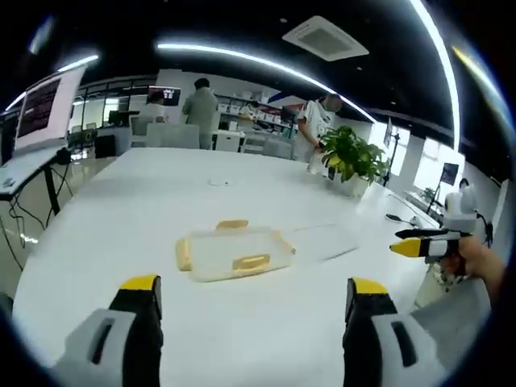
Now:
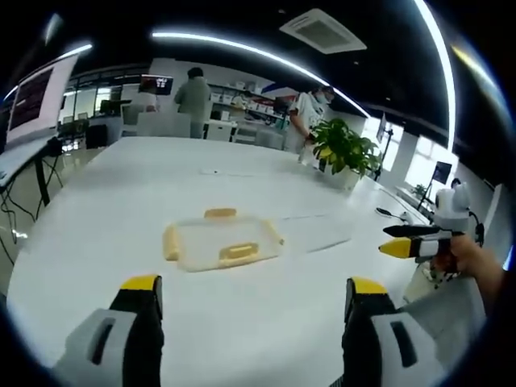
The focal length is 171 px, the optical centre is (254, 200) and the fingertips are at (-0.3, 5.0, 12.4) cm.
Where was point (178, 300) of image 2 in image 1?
[189, 309]
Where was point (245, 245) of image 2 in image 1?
[257, 256]
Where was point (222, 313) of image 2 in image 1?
[234, 321]
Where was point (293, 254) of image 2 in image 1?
[304, 263]
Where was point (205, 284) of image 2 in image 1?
[217, 293]
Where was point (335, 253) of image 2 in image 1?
[345, 261]
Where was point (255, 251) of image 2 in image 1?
[267, 261]
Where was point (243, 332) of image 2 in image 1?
[253, 340]
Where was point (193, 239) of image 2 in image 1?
[206, 250]
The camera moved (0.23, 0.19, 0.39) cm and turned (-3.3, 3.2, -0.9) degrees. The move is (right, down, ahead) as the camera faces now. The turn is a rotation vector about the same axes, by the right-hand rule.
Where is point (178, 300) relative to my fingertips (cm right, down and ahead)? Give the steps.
In image 1: (189, 309)
Lens distortion: too large to triangulate
Estimated depth: about 16.4 cm
Right of the camera: about -9.2 cm
Down from the camera: about 12.0 cm
Offset = (right, down, depth) - fingertips = (-9.2, 12.0, 16.4) - (-0.3, 5.0, 12.4) = (-8.9, 7.0, 4.0) cm
Between the fingers? no
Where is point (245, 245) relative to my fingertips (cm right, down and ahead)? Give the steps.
In image 1: (257, 256)
Lens distortion: small
With the camera's turn undone = (257, 256) rotated by (3.3, -3.2, 0.9) degrees = (247, 245)
Shift in x = 247 - 245 = 2 px, too small to triangulate
Estimated depth: about 23.6 cm
Right of the camera: about -1.3 cm
Down from the camera: about 6.4 cm
Offset = (right, down, depth) - fingertips = (-1.3, 6.4, 23.6) - (-0.3, 5.0, 12.4) = (-1.0, 1.4, 11.2) cm
Between the fingers? no
